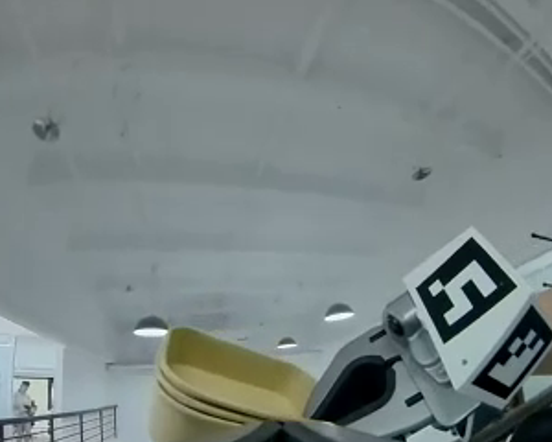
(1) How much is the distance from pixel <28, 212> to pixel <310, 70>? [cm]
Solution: 339.9 centimetres
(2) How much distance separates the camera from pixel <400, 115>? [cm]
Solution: 278.3 centimetres
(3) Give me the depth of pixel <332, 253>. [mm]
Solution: 4844 millimetres
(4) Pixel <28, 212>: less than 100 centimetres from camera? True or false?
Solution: false
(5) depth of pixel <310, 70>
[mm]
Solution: 2362 millimetres
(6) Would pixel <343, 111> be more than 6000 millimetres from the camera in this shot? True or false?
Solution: false
